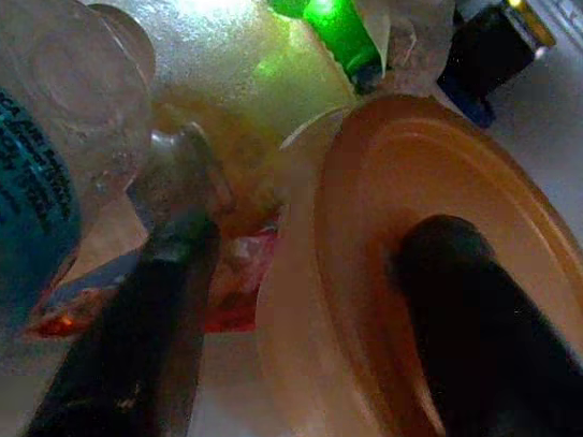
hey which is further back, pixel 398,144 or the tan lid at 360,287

Depth comparison of pixel 398,144 and the tan lid at 360,287: the farther is pixel 398,144.

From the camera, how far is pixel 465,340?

Relative to the camera, pixel 465,340 sits at a depth of 6.8 centimetres.

